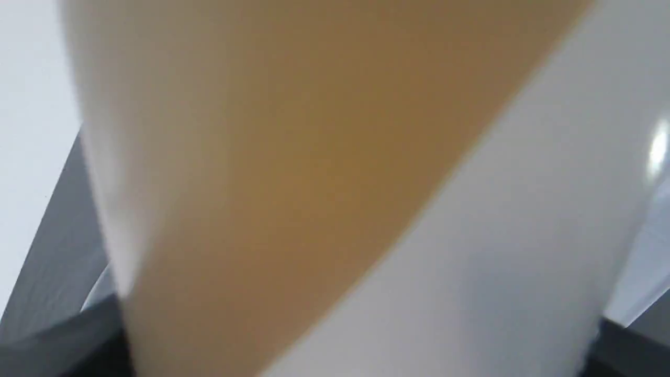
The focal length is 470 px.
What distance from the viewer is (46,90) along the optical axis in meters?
0.345

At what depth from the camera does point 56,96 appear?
0.361m

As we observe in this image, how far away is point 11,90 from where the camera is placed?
0.311 m

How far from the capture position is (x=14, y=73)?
30.2cm

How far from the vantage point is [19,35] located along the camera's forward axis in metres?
0.285

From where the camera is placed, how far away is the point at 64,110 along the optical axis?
382 mm

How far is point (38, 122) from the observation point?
36.2cm

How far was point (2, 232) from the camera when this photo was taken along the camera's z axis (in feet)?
1.369
